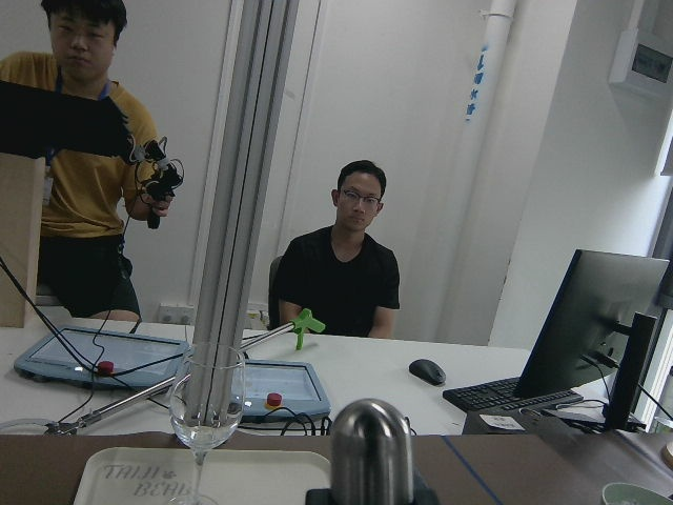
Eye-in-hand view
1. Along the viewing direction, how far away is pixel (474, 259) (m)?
Approximately 2.538 m
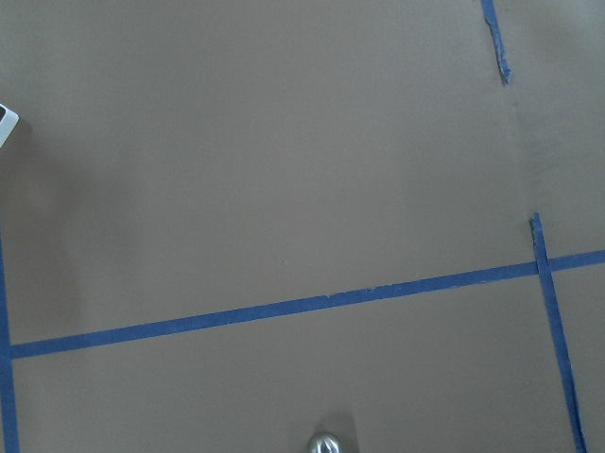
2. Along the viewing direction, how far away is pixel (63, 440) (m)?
Approximately 0.305 m
